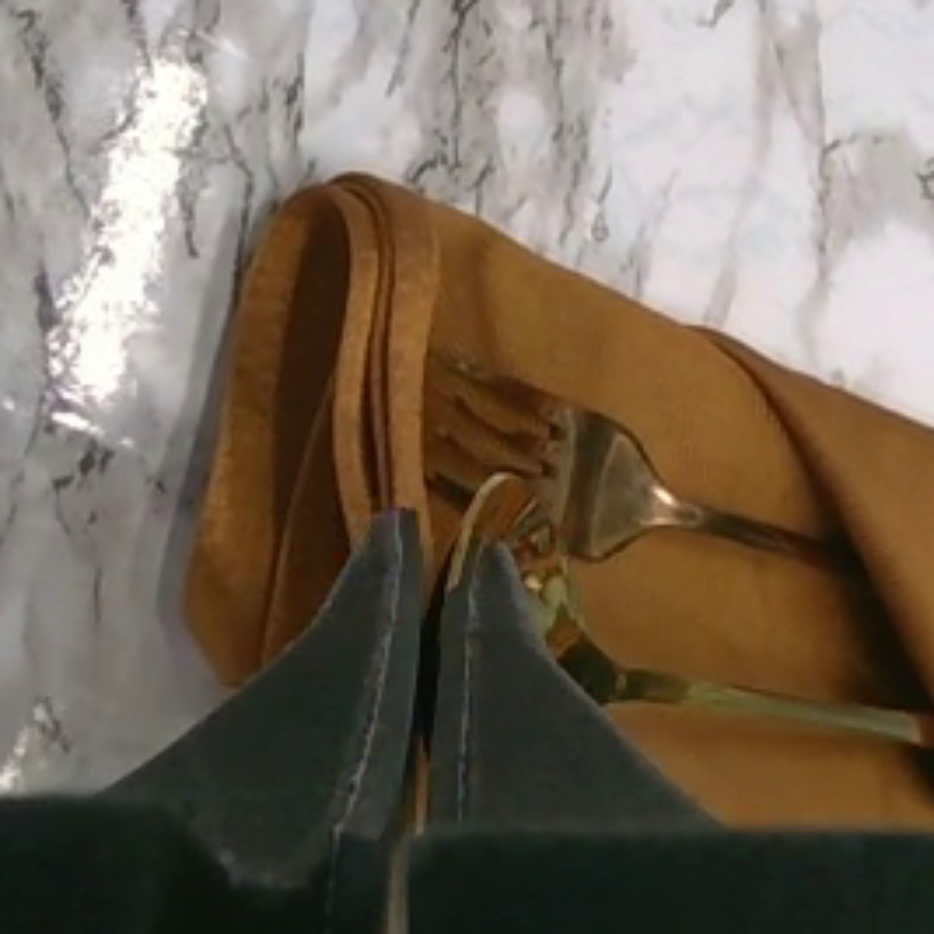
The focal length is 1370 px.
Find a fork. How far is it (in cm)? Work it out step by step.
Pixel: (589, 470)
Edges: (594, 557), (646, 454)
Size in pixels = sqrt((646 - 594)**2 + (557 - 454)**2) = 115 px
Actual size ~ 1.9 cm
Distance = focal length * actual size / size in pixels = 1370 * 1.9 / 115 = 22.6 cm
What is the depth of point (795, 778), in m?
0.239
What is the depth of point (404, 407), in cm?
18.2
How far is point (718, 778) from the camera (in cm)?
22.7
